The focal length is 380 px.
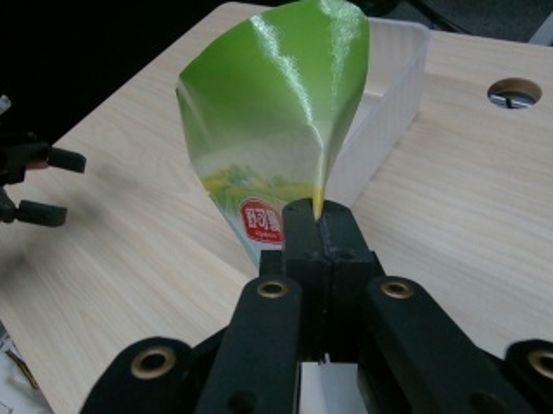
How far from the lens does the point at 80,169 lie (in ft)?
1.453

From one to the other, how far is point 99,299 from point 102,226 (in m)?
0.098

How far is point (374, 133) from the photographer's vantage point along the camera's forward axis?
33.5 cm

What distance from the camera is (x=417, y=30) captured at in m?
0.353

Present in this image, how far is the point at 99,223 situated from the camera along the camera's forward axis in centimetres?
45.8

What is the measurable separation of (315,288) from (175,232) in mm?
354

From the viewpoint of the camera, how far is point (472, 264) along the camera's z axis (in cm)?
30.1

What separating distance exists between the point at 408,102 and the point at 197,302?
0.282m

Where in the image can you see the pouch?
[279, 130]

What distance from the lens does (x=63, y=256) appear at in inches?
17.43

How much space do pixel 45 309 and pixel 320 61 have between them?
41.8 cm

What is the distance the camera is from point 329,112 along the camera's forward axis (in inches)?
4.41

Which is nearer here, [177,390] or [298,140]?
[177,390]

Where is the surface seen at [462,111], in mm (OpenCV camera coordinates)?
(197, -102, 393)

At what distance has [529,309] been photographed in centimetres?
27.0

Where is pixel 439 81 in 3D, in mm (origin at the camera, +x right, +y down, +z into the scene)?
(188, -144, 428)

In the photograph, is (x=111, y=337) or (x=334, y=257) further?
(x=111, y=337)

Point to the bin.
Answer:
(391, 85)

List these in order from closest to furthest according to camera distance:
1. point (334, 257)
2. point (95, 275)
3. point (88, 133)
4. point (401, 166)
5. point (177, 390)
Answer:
1. point (177, 390)
2. point (334, 257)
3. point (401, 166)
4. point (95, 275)
5. point (88, 133)
